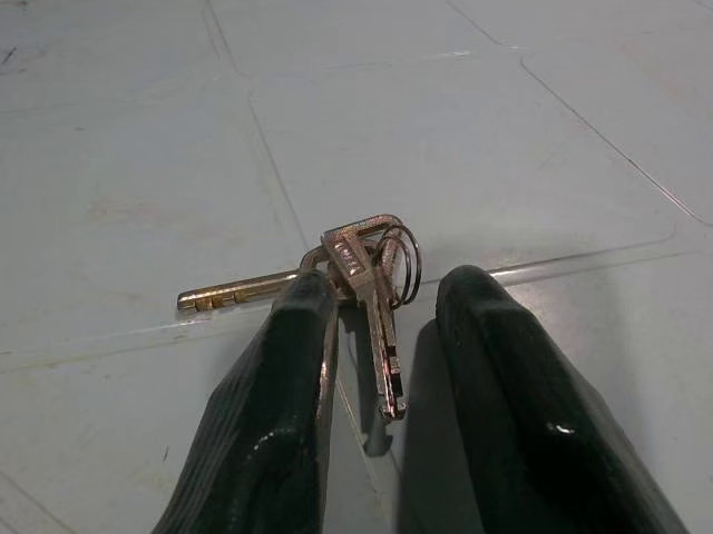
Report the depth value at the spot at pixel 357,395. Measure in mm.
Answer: 100 mm
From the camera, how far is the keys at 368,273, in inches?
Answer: 4.6 in
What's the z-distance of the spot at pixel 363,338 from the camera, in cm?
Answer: 10.9 cm
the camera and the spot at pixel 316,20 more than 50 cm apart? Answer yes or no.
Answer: No
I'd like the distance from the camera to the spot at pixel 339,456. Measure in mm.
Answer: 92 mm
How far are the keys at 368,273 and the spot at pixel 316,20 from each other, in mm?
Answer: 164 mm
